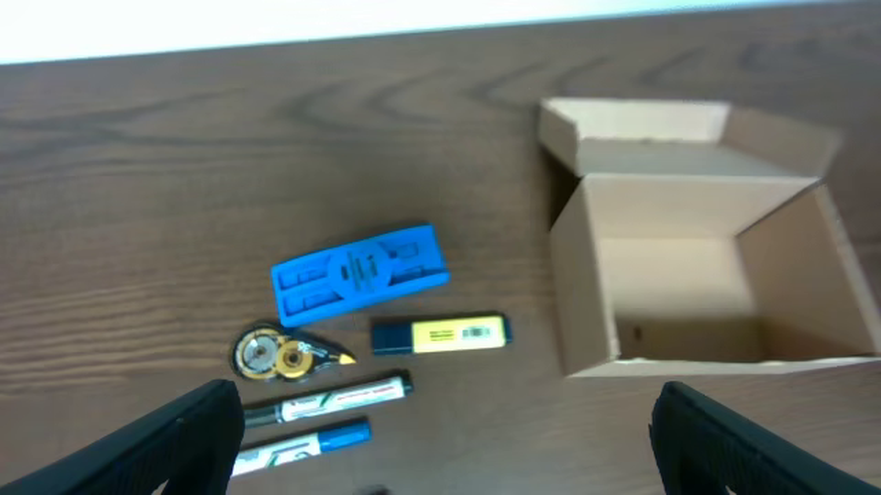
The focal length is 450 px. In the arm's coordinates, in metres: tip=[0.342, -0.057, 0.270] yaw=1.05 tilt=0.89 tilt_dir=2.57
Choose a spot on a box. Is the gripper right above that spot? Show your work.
Box: at (710, 281)
Going straight down, the gripper lands at: (417, 439)
Error right in the image ~ 0.269 m
Error up in the image ~ 0.139 m
Image right, in the arm's axes = (cos(yaw), sin(yaw)) = (cos(1.05), sin(1.05)) = (0.498, 0.867)
Image up, in the arm's axes = (-sin(yaw), cos(yaw)) = (-0.867, 0.498)
Move = error right * image right + error up * image up = 0.269 * (0.498, 0.867) + 0.139 * (-0.867, 0.498) = (0.013, 0.302) m
Goal = tip + move = (0.342, -0.057) + (0.013, 0.302) = (0.355, 0.245) m
Length of the move = sqrt(0.013**2 + 0.302**2) = 0.302 m
Lined up (within 0.02 m)? 0.302 >= 0.02, so no
